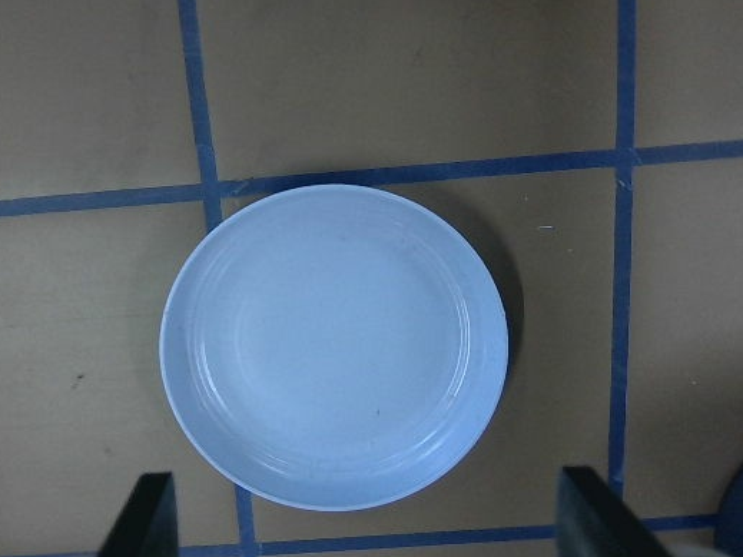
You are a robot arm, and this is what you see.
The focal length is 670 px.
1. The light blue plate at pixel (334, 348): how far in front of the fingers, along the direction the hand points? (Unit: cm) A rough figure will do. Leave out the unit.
24
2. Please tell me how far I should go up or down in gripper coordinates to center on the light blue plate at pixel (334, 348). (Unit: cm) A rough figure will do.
3 down
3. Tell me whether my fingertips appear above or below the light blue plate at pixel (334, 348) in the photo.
below
